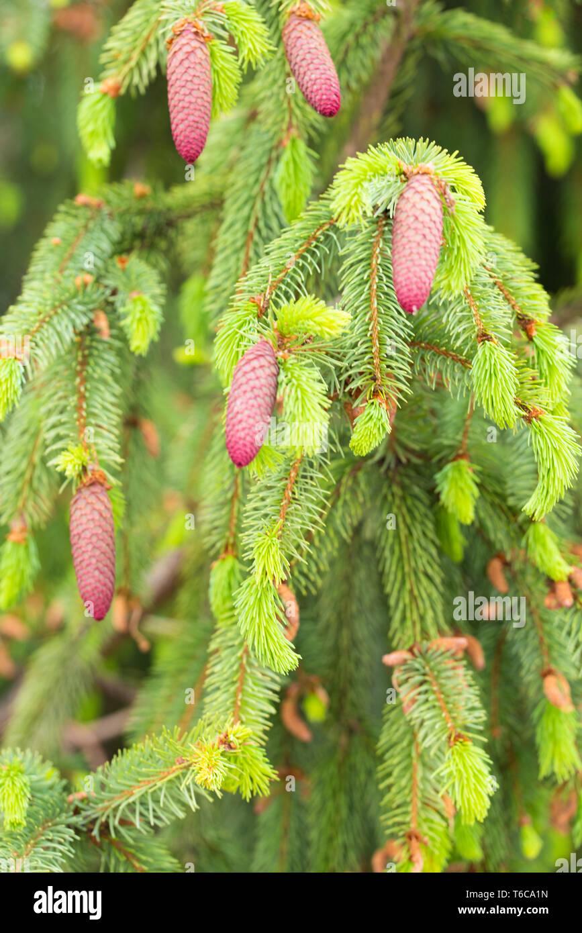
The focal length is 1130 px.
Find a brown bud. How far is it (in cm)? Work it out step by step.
Position in the image: (289, 611)
Opposite edges: (284, 583), (294, 639)
Span in pixels = √((294 − 284)² + (639 − 583)²) = 57 px
Physical span ≈ 2.7 cm
Distance from the camera = focal length × physical span ÷ span in pixels = 1130 × 2.7 ÷ 57 = 53.5 cm
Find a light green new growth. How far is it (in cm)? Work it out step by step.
Position in the image: (458, 489)
Opposite edges: (452, 461), (466, 523)
Span in pixels = √((466 − 452)² + (523 − 461)²) = 64 px
Physical span ≈ 3.2 cm
Distance from the camera = focal length × physical span ÷ span in pixels = 1130 × 3.2 ÷ 64 = 56.5 cm
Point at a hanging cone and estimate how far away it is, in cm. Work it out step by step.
Position in the image: (416, 241)
Opposite edges: (409, 313), (421, 174)
Span in pixels = √((421 − 409)² + (313 − 174)²) = 140 px
Physical span ≈ 5.7 cm
Distance from the camera = focal length × physical span ÷ span in pixels = 1130 × 5.7 ÷ 140 = 46.0 cm
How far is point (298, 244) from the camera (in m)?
0.529
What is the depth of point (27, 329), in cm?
58.4
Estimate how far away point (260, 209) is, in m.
0.627
